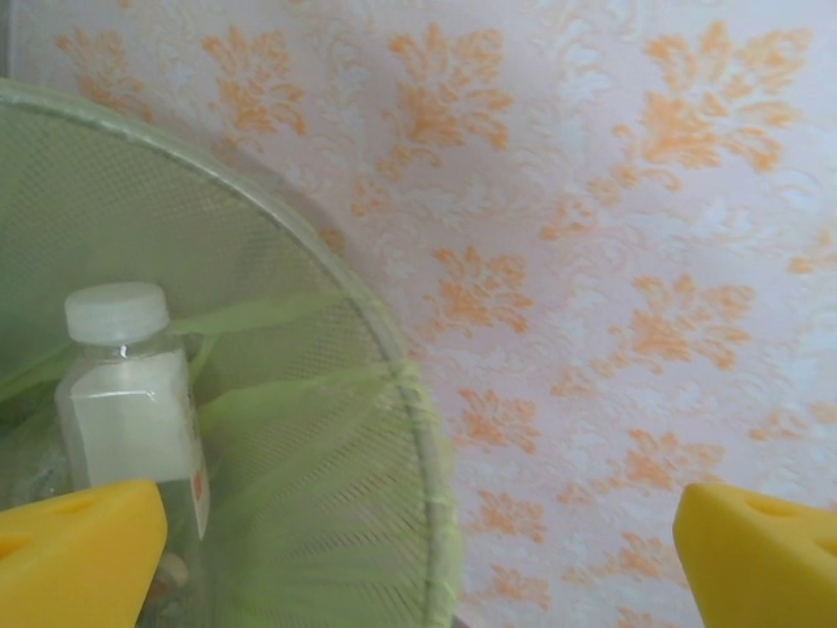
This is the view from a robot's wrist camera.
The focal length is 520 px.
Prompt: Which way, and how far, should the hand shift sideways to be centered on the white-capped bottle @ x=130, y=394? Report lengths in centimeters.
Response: 12.0 centimeters to the left

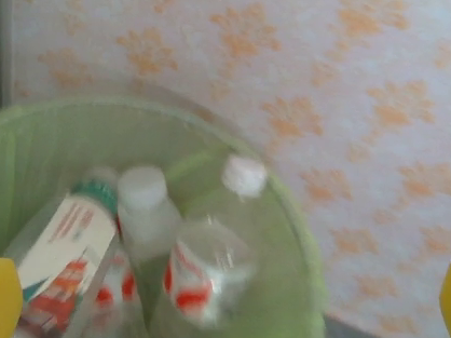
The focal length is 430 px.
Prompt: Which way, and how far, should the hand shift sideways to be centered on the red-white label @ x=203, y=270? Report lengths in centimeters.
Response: 1.9 centimeters to the left

